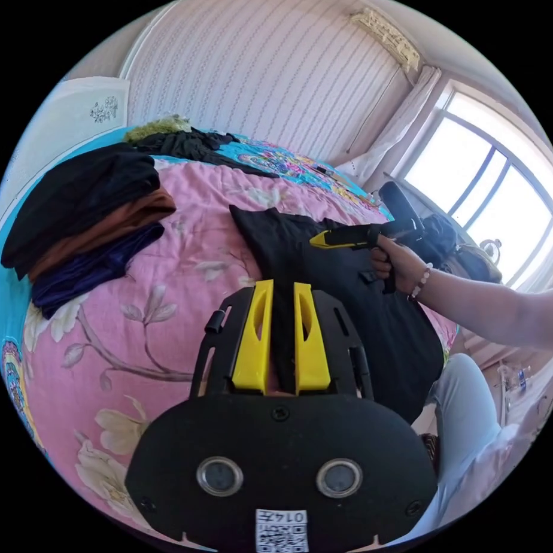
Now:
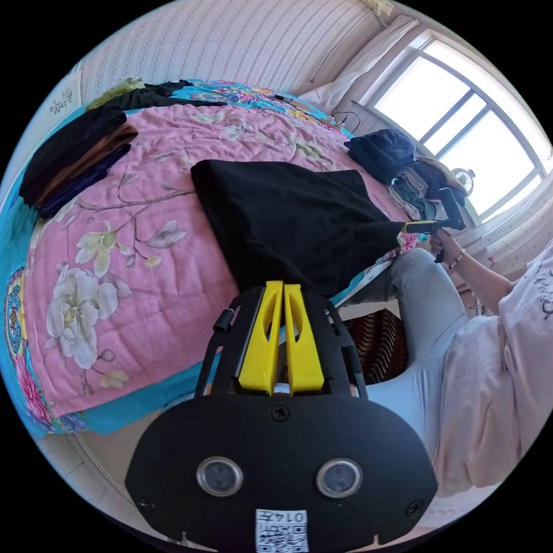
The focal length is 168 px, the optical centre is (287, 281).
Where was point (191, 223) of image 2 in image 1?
hidden
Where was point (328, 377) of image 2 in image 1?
on the gripper
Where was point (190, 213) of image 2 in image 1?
hidden
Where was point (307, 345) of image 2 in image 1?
moved
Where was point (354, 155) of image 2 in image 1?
hidden
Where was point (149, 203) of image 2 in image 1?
hidden
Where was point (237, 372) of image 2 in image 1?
on the gripper
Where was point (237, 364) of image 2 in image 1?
on the gripper
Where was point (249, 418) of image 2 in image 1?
on the gripper
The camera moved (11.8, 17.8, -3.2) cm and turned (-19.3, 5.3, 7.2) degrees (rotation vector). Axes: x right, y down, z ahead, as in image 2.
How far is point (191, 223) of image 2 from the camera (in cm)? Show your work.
Same point in image 1: hidden, so can't triangulate
Depth by eye ≈ 21.6 cm
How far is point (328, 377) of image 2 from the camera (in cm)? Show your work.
Same point in image 1: it moves with the camera, so can't triangulate
Depth by eye ≈ 6.2 cm
